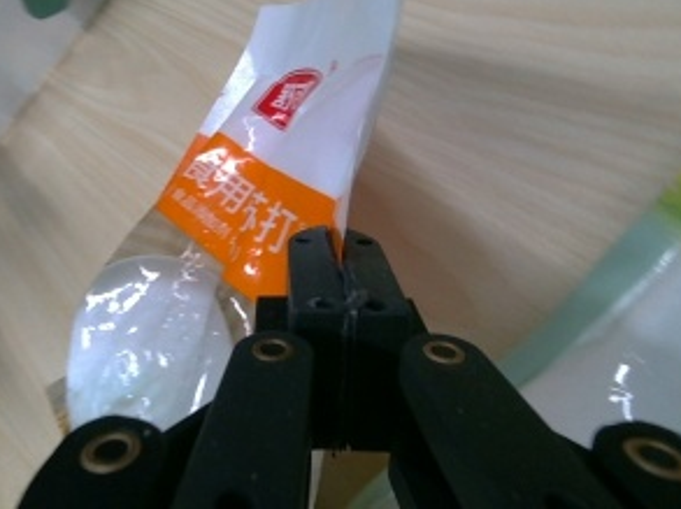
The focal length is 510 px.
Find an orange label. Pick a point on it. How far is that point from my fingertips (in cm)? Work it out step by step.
Where the fingertips would meet: at (318, 269), depth ≈ 11.2 cm
Orange label: at (233, 201), depth ≈ 16.3 cm
Forward = object depth − fingertip depth = 16.3 − 11.2 = 5.1 cm
Right of the fingertips ≈ -2.3 cm
Down from the fingertips ≈ -1.8 cm
Total distance = √(forward² + right² + down²) = √(5.1² + (-2.3)² + (-1.8)²) = 5.9 cm
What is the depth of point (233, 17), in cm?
26.2
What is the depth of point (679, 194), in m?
0.140
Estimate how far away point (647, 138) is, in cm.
14.9
